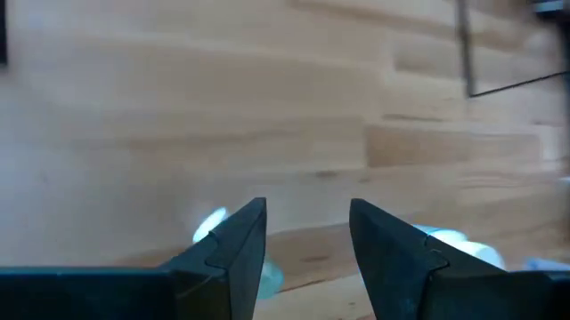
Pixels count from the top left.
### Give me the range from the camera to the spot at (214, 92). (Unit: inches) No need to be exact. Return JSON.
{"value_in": 8}

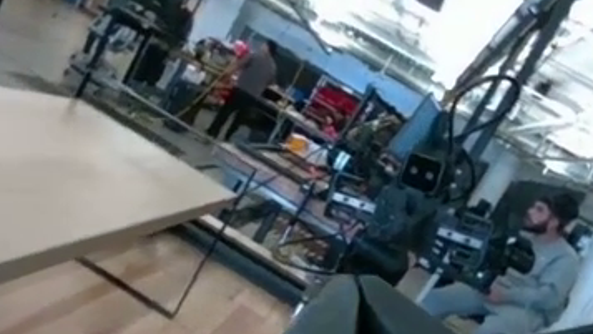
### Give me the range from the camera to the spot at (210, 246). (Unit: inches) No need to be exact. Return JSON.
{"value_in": 30}

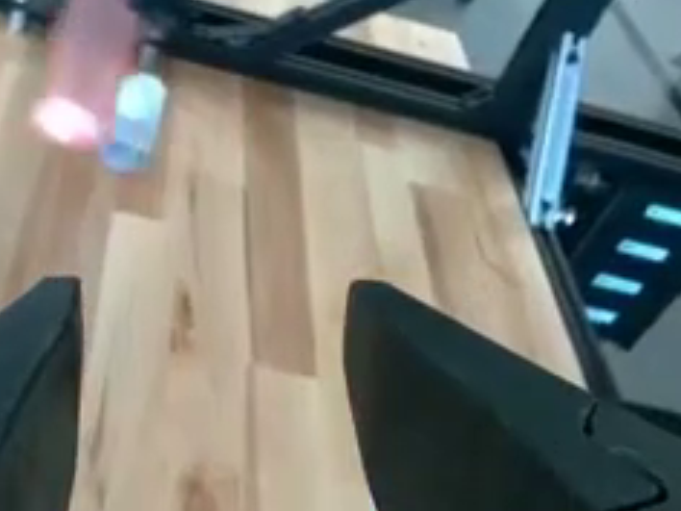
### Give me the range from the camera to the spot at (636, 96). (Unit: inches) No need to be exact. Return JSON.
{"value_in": 122}

